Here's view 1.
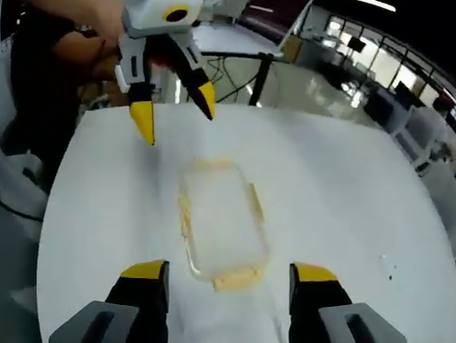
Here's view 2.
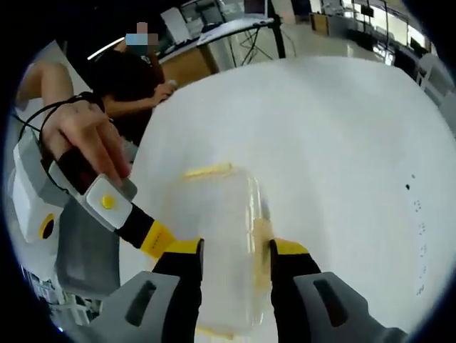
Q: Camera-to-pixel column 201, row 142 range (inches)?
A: 11.4
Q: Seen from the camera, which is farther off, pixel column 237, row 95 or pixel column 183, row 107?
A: pixel column 183, row 107
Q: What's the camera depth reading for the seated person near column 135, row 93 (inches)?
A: 22.3
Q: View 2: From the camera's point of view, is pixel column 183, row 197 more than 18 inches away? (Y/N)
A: N
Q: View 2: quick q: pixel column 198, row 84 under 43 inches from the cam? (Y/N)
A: Y
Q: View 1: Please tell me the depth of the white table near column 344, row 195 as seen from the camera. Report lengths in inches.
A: 13.3
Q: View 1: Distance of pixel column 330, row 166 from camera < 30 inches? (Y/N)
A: Y
